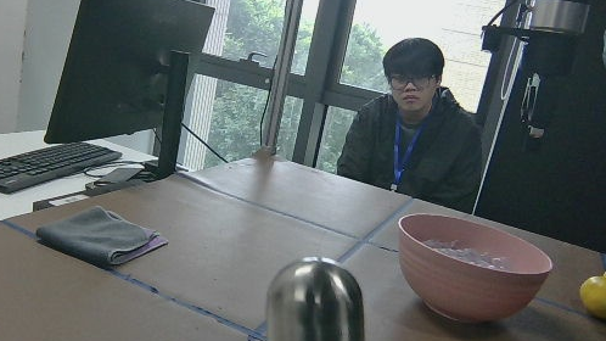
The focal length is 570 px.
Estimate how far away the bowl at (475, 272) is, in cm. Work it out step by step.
Physical size ≈ 16.7 cm
Edge pixels: (400, 252), (536, 291)
Size in pixels = √((536 - 400)² + (291 - 252)²) = 141 px
Distance = focal length × physical size / size in pixels = 570 × 16.7 / 141 = 67.5 cm
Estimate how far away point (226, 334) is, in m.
0.597
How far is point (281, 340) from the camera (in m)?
0.117
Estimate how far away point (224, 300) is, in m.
0.667
